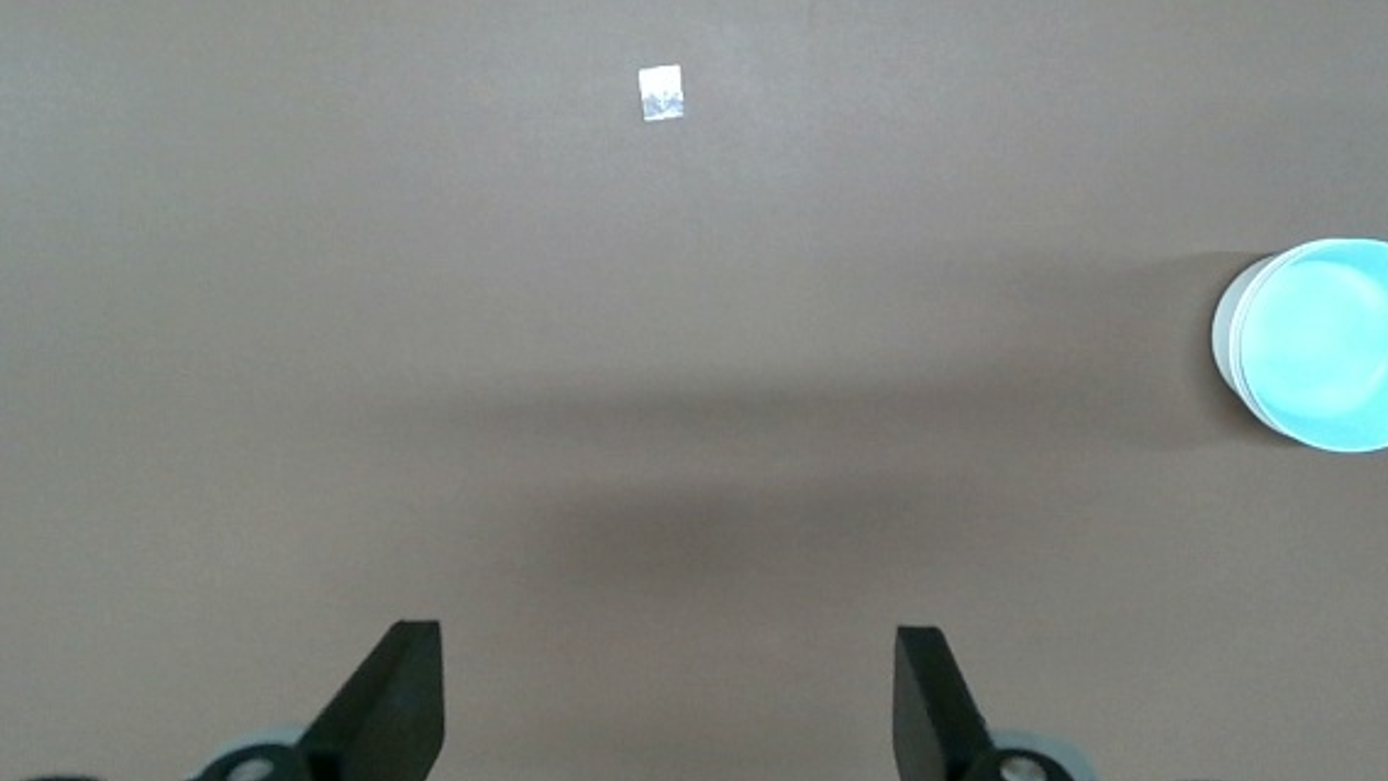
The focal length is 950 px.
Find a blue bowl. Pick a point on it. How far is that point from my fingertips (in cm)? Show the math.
Where the fingertips would meet: pixel (670, 658), depth: about 16.4 cm
Blue bowl: pixel (1350, 342), depth: about 56.7 cm
Ahead = object depth - fingertip depth = 56.7 - 16.4 = 40.3 cm
Right of the fingertips: about 38.6 cm
Down from the fingertips: about -3.7 cm
Total distance = sqrt(ahead^2 + right^2 + down^2) = sqrt(40.3^2 + 38.6^2 + (-3.7)^2) = 55.9 cm
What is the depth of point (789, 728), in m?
0.60
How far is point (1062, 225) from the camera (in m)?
0.57
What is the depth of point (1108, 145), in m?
0.57
